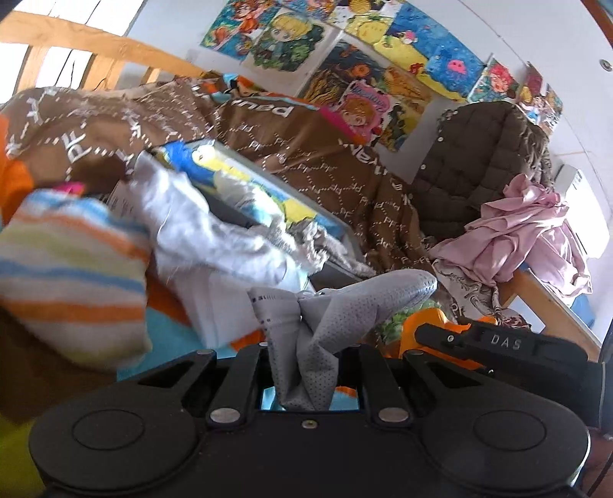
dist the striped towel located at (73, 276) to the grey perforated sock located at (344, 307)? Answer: The straight-line distance between the striped towel located at (73, 276) and the grey perforated sock located at (344, 307) is 0.146 meters.
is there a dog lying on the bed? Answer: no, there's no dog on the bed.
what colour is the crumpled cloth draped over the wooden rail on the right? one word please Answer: pink
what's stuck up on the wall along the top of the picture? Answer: it's a bunch of colourful cartoon-style posters.
